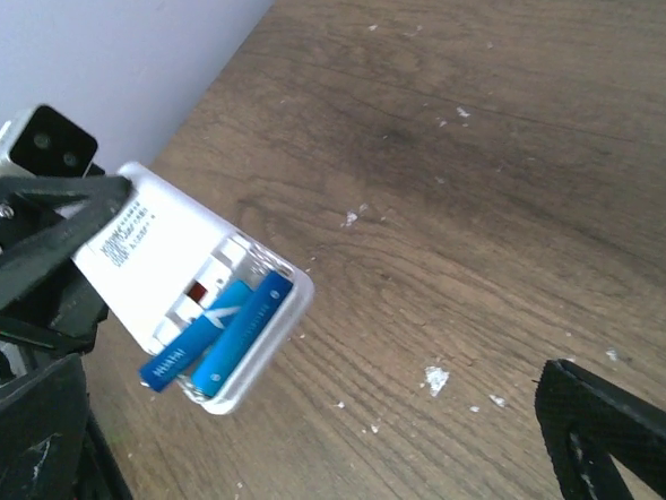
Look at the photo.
1. Left of the end effector or right of it, where's the printed label near column 132, row 223?
Left
2. Horizontally speaking, is the blue battery near column 262, row 304 right of the tool tip? Reply YES or NO.
NO
3. What forward advance puts the fingertips level with the printed label near column 132, row 223?
3.7 inches
4. Would the blue battery near column 262, row 304 remain out ahead of the end effector after it moves 0.9 inches forward? Reply YES or NO.
YES
